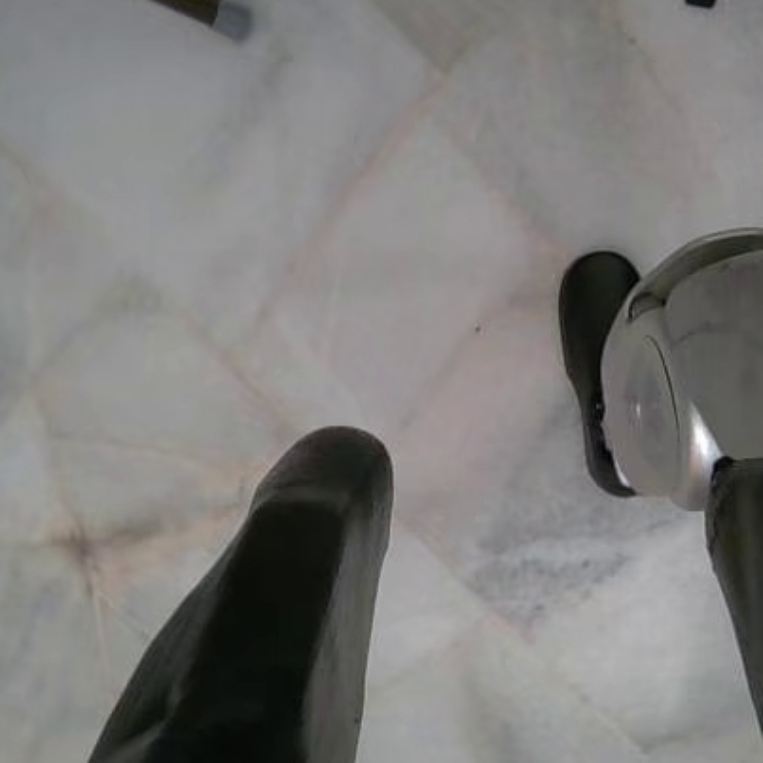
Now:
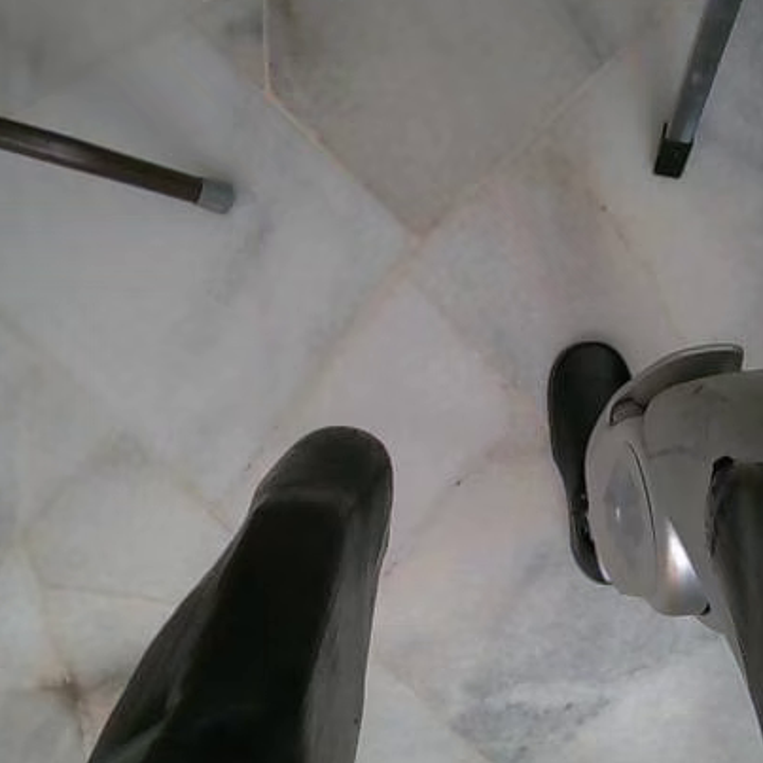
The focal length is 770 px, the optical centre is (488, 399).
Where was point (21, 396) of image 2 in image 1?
[30, 237]
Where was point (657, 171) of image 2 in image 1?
[690, 0]
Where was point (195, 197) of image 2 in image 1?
[211, 19]
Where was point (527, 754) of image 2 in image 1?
[542, 613]
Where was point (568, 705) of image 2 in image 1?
[585, 562]
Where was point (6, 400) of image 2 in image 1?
[14, 241]
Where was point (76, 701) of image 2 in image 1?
[85, 556]
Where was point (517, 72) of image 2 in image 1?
out of view
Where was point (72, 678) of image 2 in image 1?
[82, 532]
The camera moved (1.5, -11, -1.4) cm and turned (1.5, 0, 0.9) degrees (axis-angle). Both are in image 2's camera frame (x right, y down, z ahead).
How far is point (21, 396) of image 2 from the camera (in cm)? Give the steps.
Same point in image 1: (30, 237)
Lens distortion: small
Corrected for the turn = (30, 237) rotated by (-1.5, 0, -0.9) degrees = (30, 265)
Disparity in y = 265 - 396 = -131 px
Pixels from centre = 265 - 399 = -134 px
Depth = (focal length * move down - pixels from centre * move ahead) / disparity = (770 * (-11) - (-134) * (-1.4)) / (-131) = (-8470 - 187.6) / (-131) = -8657.6 / (-131) = 66.1 cm
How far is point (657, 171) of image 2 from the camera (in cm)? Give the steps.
Same point in image 1: (690, 0)
Lens distortion: small
Corrected for the turn = (690, 0) rotated by (-1.5, 0, -0.9) degrees = (681, 22)
Disparity in y = 22 - 171 = -149 px
Pixels from centre = 22 - 399 = -377 px
Depth = (focal length * move down - pixels from centre * move ahead) / disparity = (770 * (-11) - (-377) * (-1.4)) / (-149) = (-8470 - 527.8) / (-149) = -8997.8 / (-149) = 60.4 cm
